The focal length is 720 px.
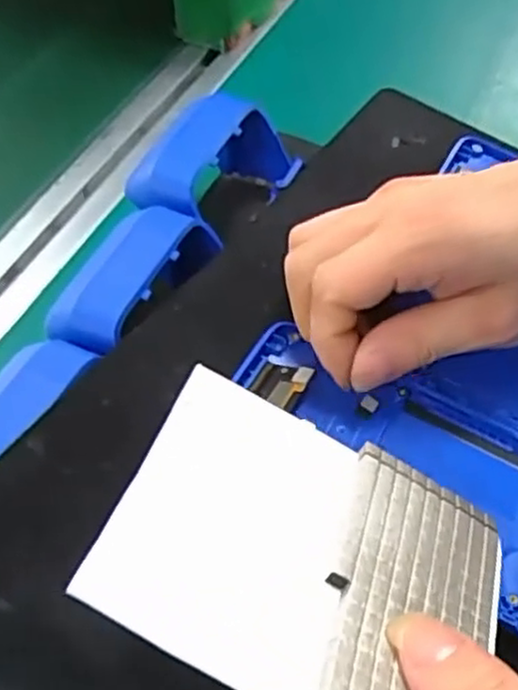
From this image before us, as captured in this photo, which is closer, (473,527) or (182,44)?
(473,527)

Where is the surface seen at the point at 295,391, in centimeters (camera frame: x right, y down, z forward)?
(1.5, 2.0, 28.2)

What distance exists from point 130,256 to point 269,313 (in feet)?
0.21

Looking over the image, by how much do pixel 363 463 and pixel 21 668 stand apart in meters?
0.15

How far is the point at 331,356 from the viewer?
0.27 metres

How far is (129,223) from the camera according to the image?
342 millimetres

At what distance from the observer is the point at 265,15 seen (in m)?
0.55

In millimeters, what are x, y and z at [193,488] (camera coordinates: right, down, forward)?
(-18, 41, 200)

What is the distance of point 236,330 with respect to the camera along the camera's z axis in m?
0.31

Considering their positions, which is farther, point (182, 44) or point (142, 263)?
point (182, 44)

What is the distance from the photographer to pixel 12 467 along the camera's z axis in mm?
246

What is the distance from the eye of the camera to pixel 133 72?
0.54 m

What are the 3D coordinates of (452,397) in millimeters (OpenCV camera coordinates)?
(82, 23, 297)

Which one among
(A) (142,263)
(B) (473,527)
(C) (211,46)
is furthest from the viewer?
(C) (211,46)

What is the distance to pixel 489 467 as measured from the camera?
28.1 cm

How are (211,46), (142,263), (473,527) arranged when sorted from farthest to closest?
(211,46), (142,263), (473,527)

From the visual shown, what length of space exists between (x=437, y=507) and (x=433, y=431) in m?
0.07

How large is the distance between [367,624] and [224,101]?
291mm

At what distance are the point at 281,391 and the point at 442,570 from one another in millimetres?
100

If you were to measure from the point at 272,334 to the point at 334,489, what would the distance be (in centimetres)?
10.1

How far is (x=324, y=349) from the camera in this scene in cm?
27.3

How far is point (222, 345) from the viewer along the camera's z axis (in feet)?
0.99
